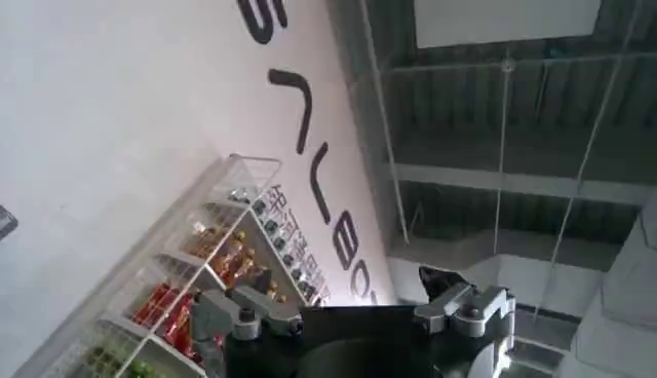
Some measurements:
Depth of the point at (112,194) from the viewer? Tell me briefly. About 0.86 m.
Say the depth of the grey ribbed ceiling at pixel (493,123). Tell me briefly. Maybe 2.38 m.
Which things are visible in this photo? The photo shows a white rack holding colourful packaged goods, a pale wall with dark lettering, a grey ceiling and part of a gripper.
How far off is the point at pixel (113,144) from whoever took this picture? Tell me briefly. Depth: 0.86 m.
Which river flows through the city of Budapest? The Danube flows through Budapest.
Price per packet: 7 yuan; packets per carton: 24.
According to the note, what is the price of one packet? 7 yuan
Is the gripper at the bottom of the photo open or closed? The gripper appears to be open, as its two fingers are apart.
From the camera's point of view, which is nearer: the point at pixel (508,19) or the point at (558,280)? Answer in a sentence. The point at pixel (508,19) is nearer.
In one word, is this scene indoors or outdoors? Indoors
